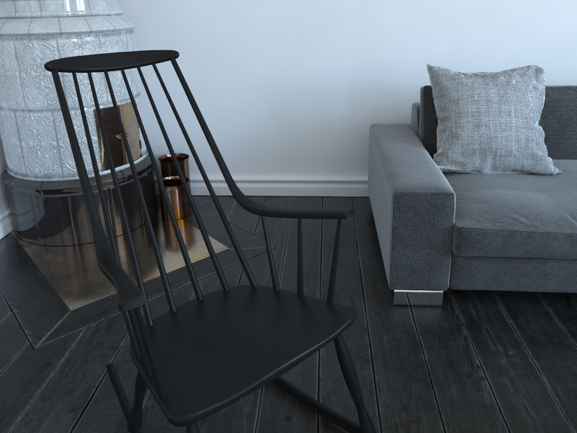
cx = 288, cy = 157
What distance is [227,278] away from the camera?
215cm

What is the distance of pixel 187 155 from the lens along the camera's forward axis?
2938 mm

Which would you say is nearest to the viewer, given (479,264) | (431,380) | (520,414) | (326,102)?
(520,414)

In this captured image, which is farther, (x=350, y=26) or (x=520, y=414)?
(x=350, y=26)

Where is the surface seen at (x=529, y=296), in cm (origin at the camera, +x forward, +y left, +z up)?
(197, -95, -55)

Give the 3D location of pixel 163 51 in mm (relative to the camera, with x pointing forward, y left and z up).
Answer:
(1511, 382, 322)

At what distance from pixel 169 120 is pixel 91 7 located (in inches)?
32.9

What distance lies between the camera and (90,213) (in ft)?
4.00

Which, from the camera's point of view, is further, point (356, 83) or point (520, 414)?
point (356, 83)

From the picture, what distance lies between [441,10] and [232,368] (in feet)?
7.31

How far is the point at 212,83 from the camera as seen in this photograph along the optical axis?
2871 millimetres

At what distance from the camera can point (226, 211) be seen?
9.27ft

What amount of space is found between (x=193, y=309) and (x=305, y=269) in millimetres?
902

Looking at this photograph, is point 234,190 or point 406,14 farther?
point 406,14

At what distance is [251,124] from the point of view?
2928 mm

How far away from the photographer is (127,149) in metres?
1.41

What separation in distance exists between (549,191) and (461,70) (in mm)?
975

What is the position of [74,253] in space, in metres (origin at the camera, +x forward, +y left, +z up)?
(2.38, 1.03, -0.46)

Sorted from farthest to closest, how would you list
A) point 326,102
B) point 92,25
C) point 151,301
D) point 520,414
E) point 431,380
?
1. point 326,102
2. point 92,25
3. point 151,301
4. point 431,380
5. point 520,414

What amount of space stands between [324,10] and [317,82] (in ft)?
1.28

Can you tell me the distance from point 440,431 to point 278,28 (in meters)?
2.07

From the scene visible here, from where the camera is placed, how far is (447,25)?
8.80 feet

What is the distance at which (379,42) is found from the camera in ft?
8.97
